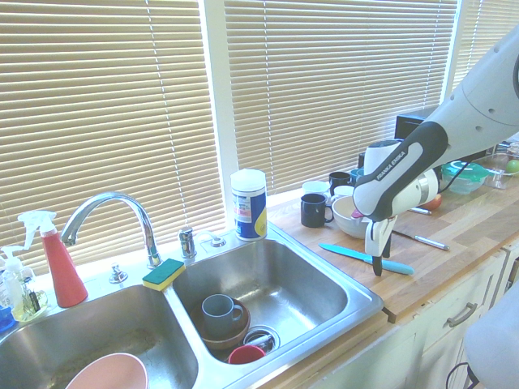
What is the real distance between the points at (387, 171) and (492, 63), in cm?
22.1
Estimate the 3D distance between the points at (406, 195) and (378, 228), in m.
0.134
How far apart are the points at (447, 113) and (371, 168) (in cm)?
25.7
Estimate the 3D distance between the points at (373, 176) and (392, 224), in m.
0.286
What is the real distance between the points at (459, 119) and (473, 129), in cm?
2.3
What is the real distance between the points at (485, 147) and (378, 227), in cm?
30.5
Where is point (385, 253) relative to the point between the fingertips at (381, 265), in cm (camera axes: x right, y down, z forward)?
2.0, -2.9, 2.3
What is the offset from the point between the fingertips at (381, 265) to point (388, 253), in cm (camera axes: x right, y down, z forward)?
2.5, -3.0, 1.8
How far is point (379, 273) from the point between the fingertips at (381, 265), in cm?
5.0
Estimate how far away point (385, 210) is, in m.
0.622
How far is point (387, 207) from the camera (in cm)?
62.0
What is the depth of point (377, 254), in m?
0.755
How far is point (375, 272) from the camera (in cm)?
84.4
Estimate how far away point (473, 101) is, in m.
0.448
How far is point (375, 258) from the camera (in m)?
0.813
